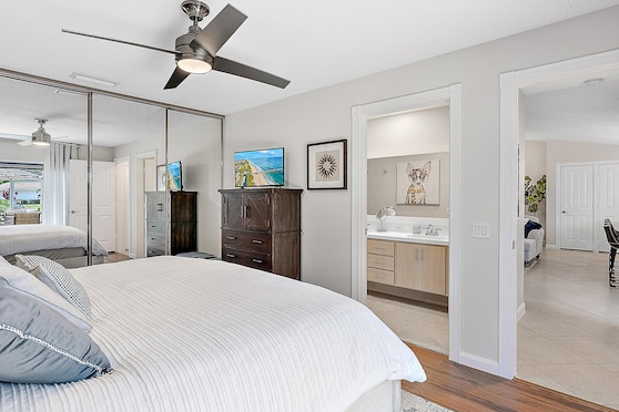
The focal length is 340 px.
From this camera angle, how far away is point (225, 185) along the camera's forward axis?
4.88m

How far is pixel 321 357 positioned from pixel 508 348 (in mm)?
1904

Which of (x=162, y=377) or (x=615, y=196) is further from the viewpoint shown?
(x=615, y=196)

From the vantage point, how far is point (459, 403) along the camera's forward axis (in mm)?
2255

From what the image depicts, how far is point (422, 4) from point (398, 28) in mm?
304

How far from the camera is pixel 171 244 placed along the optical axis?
4.51 meters

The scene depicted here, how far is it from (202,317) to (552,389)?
7.98ft

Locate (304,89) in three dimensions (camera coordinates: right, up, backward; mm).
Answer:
(-61, 1315, -3827)

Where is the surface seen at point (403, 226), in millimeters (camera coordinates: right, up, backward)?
(1258, -273, -4693)

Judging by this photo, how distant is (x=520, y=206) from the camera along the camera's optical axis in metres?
3.76

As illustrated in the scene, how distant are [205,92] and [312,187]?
1636mm

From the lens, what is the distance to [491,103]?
104 inches

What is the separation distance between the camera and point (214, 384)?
3.46 ft

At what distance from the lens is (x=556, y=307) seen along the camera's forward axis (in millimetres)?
4094

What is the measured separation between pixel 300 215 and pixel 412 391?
2.19 m

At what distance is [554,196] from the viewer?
8610 millimetres

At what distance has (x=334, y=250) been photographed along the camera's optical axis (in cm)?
376

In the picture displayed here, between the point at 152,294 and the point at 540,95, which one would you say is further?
the point at 540,95

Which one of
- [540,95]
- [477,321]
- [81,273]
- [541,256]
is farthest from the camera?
[541,256]

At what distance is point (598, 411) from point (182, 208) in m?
4.49

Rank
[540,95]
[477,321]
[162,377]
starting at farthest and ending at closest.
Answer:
[540,95] > [477,321] > [162,377]

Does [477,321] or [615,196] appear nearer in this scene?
[477,321]

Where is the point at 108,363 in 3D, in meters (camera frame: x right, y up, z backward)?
(-0.62, -0.48, -1.04)
